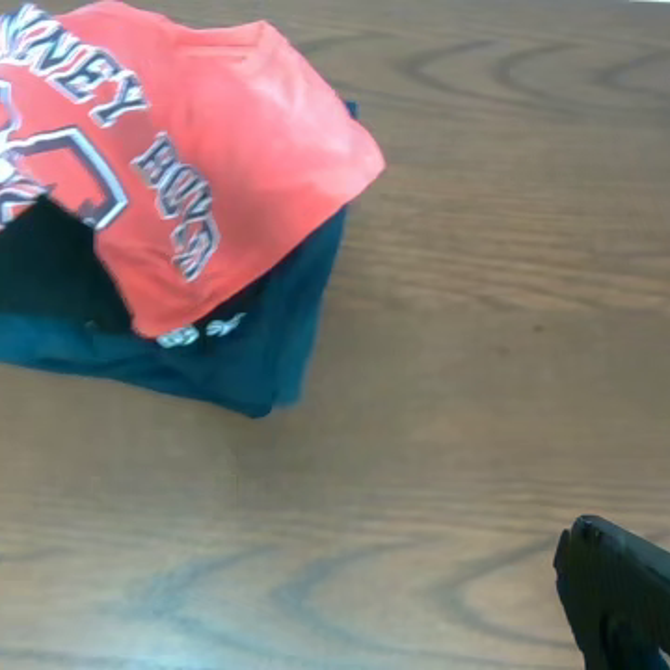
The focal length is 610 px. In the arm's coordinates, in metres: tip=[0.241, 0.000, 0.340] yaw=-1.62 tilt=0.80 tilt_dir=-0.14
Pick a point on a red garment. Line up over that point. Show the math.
Red garment: at (179, 129)
Going straight down, the gripper lands at: (226, 549)
Error right in the image ≈ -0.041 m
Error up in the image ≈ 0.249 m
Image right, in the arm's axes = (cos(yaw), sin(yaw)) = (cos(-1.62), sin(-1.62)) = (-0.049, -0.999)
Image up, in the arm's axes = (-sin(yaw), cos(yaw)) = (0.999, -0.049)
Move = error right × image right + error up × image up = -0.041 × (-0.049, -0.999) + 0.249 × (0.999, -0.049) = (0.251, 0.029) m
Target = tip + move = (0.241, 0.000) + (0.251, 0.029) = (0.492, 0.029) m
Distance to move = √(0.251² + 0.029²) = 0.253 m
Already lined up (within 0.02 m)? 0.253 ≥ 0.02, so no
